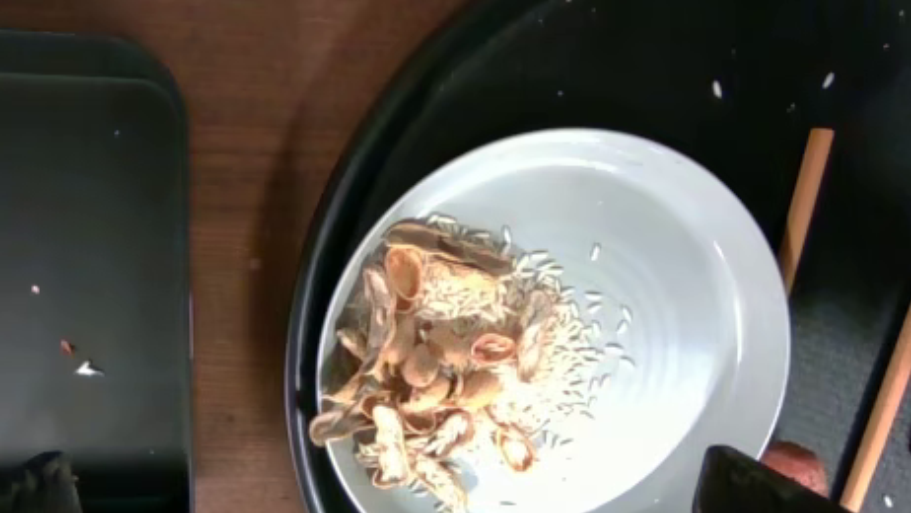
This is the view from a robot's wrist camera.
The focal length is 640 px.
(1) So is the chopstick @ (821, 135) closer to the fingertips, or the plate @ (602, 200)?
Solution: the plate
